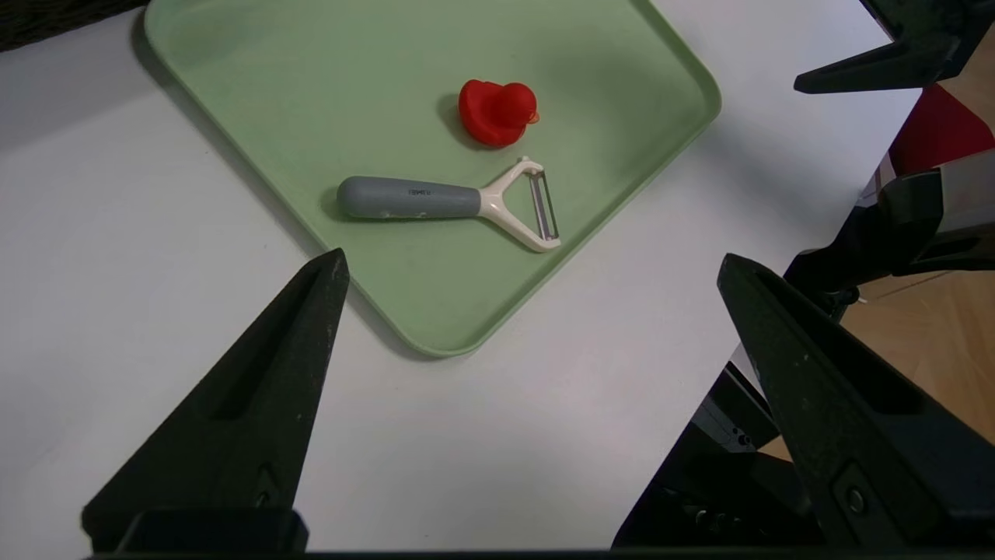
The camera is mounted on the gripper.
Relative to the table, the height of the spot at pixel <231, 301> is 0.0 centimeters.
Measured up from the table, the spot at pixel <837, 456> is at 22.0 centimeters.
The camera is 27.9 centimeters above the table.
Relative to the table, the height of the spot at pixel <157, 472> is 19.7 centimeters.
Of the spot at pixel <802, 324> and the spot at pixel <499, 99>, the spot at pixel <802, 324> is higher.
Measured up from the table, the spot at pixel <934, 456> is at 23.4 centimeters.
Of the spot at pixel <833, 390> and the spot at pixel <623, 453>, the spot at pixel <623, 453> is lower.
